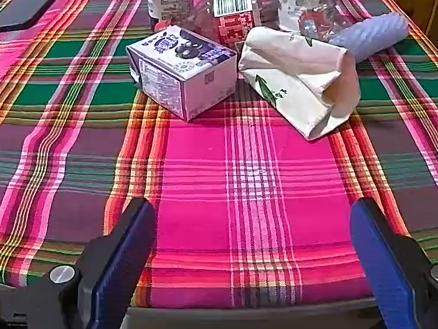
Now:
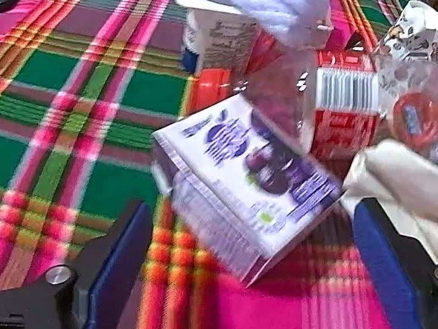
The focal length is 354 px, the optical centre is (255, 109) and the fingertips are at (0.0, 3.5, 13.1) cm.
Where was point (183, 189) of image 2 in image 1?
[143, 71]
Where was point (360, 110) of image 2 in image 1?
[241, 12]
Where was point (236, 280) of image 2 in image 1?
[182, 120]
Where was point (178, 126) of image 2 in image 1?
[139, 43]
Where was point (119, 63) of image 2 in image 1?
[111, 37]
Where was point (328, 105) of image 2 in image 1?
[222, 14]
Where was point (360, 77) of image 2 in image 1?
out of view
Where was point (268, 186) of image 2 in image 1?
[187, 56]
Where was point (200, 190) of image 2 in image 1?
[150, 66]
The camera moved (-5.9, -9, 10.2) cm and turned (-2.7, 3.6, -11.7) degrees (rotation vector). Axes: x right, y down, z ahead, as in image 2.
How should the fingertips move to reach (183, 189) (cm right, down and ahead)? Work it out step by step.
Same point in image 1: (143, 71)
Lens distortion: small
Without the rotation = (143, 71) rotated by (2.7, -3.6, 11.7) degrees = (129, 28)
Parallax in y = 28 − 189 = -161 px
Pixels from centre = 28 − 109 = -81 px
Depth = (focal length × move down − pixels from centre × move ahead) ÷ parallax = (354 × (-9) − (-81) × 10.2) ÷ (-161) = (-3186 − (-826.2)) ÷ (-161) = -2359.8 ÷ (-161) = 14.7 cm
Right of the camera = (x − centre x) × depth ÷ focal length = (183 − 255) × 14.7 ÷ 354 = -3.0 cm
Down from the camera = (y − centre y) × depth ÷ focal length = (189 − 109) × 14.7 ÷ 354 = 3.3 cm
Offset = (right, down, depth) − fingertips = (-3.0, 3.3, 14.7) − (0.0, 3.5, 13.1) = (-3.0, -0.2, 1.6) cm
Between the fingers? no
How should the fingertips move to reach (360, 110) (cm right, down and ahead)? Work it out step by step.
Same point in image 1: (241, 12)
Lens distortion: small
Without the rotation = (241, 12) rotated by (2.7, -3.6, 11.7) degrees = (240, -9)
Parallax in x = 240 − 360 = -120 px
Pixels from centre = 240 − 255 = -15 px
Depth = (focal length × move right − pixels from centre × move ahead) ÷ parallax = (354 × (-5.9) − (-15) × 10.2) ÷ (-120) = (-2088.6 − (-153)) ÷ (-120) = -1935.6 ÷ (-120) = 16.1 cm
Right of the camera = (x − centre x) × depth ÷ focal length = (360 − 255) × 16.1 ÷ 354 = 4.8 cm
Down from the camera = (y − centre y) × depth ÷ focal length = (110 − 109) × 16.1 ÷ 354 = 0.0 cm
Offset = (right, down, depth) − fingertips = (4.8, 0.0, 16.1) − (0.0, 3.5, 13.1) = (4.8, -3.5, 3.0) cm
Between the fingers? no
